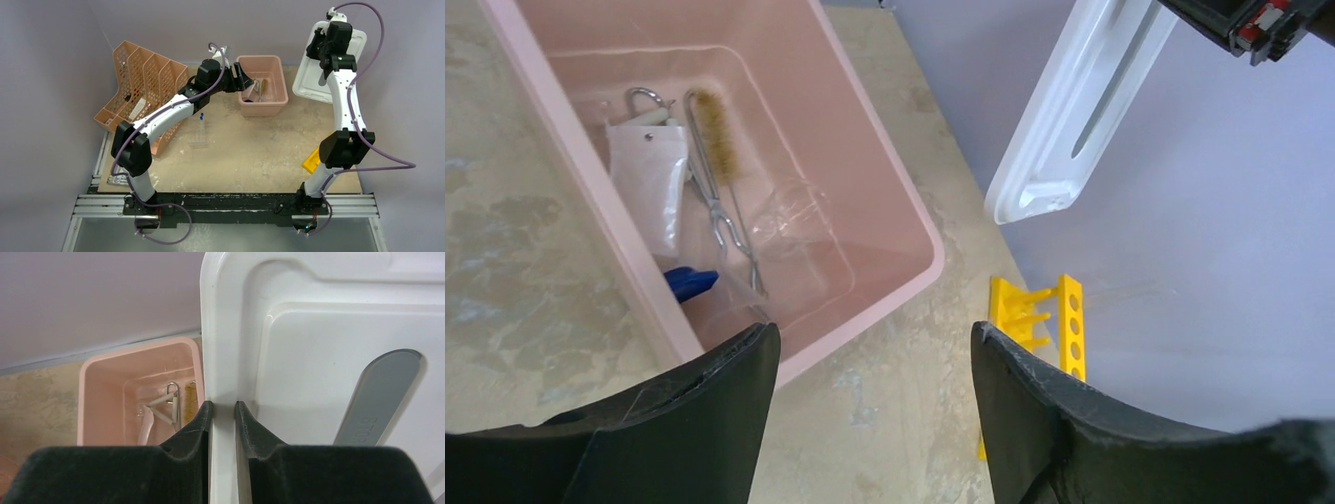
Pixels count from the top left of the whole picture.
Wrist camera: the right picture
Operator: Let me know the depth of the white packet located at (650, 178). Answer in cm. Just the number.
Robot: 32.2
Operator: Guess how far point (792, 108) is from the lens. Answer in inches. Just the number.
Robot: 16.1
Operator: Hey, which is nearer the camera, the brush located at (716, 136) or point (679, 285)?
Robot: point (679, 285)
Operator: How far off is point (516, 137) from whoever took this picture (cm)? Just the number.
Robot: 32.4
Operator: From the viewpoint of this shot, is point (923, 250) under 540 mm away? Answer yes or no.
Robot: yes
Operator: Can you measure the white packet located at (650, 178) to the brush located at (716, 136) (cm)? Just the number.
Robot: 11.1
